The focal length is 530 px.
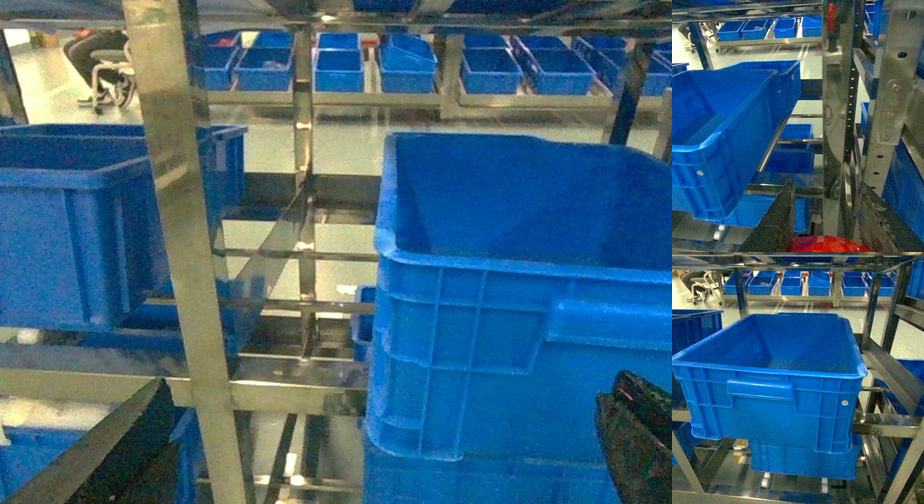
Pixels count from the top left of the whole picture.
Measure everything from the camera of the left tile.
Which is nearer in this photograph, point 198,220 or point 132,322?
point 198,220

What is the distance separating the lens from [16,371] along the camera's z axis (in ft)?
1.681

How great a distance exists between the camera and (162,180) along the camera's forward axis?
0.402 metres

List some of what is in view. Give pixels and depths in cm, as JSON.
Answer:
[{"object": "shelf", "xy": [178, 201], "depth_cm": 40.8}]

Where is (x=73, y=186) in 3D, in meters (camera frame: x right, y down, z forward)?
(-0.244, -0.060, 0.494)

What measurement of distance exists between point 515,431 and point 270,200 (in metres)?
0.905

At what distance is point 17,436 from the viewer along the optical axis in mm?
763

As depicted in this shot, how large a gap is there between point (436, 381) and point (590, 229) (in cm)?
47.5

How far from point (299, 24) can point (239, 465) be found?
727mm

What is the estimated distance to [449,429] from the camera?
0.371 metres

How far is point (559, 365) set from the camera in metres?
0.339

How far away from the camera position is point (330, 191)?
1186 mm

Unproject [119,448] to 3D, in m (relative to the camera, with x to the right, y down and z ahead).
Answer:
(-0.032, 0.029, 0.078)

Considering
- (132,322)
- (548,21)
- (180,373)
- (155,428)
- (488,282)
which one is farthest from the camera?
(548,21)

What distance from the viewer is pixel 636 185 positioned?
0.645 metres

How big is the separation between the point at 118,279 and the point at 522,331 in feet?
1.364

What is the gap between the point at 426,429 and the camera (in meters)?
0.373

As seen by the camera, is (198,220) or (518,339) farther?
(198,220)
